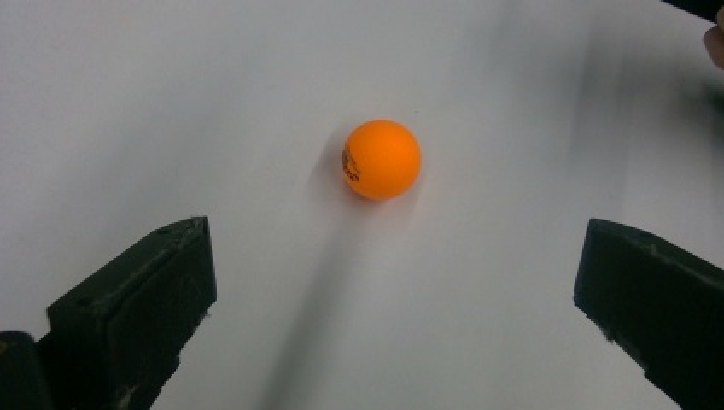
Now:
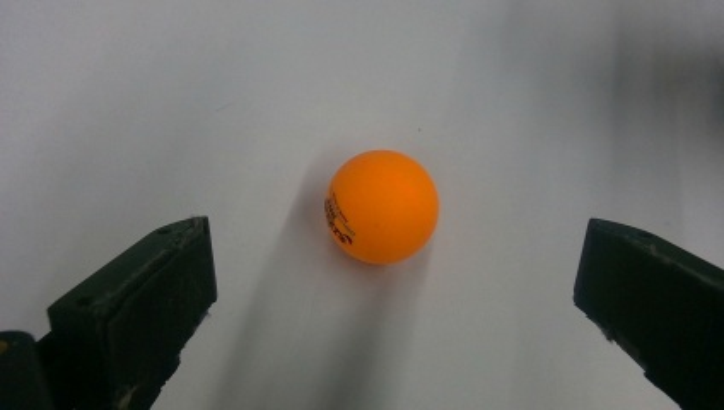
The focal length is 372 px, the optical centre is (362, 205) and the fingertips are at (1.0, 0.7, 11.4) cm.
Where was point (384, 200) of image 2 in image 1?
[382, 151]
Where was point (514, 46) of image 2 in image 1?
[501, 48]
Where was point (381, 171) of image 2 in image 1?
[382, 134]
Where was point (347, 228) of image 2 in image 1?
[355, 168]
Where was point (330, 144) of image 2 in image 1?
[347, 118]
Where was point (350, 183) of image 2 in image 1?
[360, 141]
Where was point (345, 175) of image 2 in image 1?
[357, 135]
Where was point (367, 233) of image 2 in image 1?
[369, 174]
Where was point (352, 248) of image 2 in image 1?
[358, 184]
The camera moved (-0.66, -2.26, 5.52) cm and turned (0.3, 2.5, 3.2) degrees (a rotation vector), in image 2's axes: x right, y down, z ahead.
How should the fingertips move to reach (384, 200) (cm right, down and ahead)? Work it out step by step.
Same point in image 1: (382, 151)
Lens distortion: small
With the camera's turn undone = (382, 151) rotated by (-0.3, -2.5, -3.2) degrees = (363, 152)
Parallax in y = 152 − 200 = -48 px
Pixels from centre = 152 − 205 = -53 px
Depth = (focal length × move down − pixels from centre × move ahead) / parallax = (372 × (-2.26) − (-53) × 5.52) / (-48) = (-840.72 − (-292.56)) / (-48) = -548.16 / (-48) = 11.4 cm
Right of the camera = (x − centre x) × depth / focal length = (384 − 362) × 11.4 / 372 = 0.7 cm
Down from the camera = (y − centre y) × depth / focal length = (200 − 205) × 11.4 / 372 = -0.2 cm
From the fingertips = (right, down, depth) − fingertips = (0.7, -0.2, 11.4) − (1.0, 0.7, 11.4) = (-0.3, -0.9, 0.0) cm
Would closing now pinch that exact spot? yes
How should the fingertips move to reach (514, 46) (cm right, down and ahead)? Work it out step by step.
Same point in image 1: (501, 48)
Lens distortion: small
With the camera's turn undone = (501, 48) rotated by (-0.3, -2.5, -3.2) degrees = (474, 46)
Parallax in x = 474 − 514 = -40 px
Pixels from centre = 474 − 362 = 112 px
Depth = (focal length × move right − pixels from centre × move ahead) / parallax = (372 × (-0.66) − 112 × 5.52) / (-40) = (-245.52 − 618.24) / (-40) = -863.76 / (-40) = 21.6 cm
Right of the camera = (x − centre x) × depth / focal length = (514 − 362) × 21.6 / 372 = 8.8 cm
Down from the camera = (y − centre y) × depth / focal length = (46 − 205) × 21.6 / 372 = -9.2 cm
From the fingertips = (right, down, depth) − fingertips = (8.8, -9.2, 21.6) − (1.0, 0.7, 11.4) = (7.8, -9.9, 10.2) cm
Would closing now pinch that exact spot? no
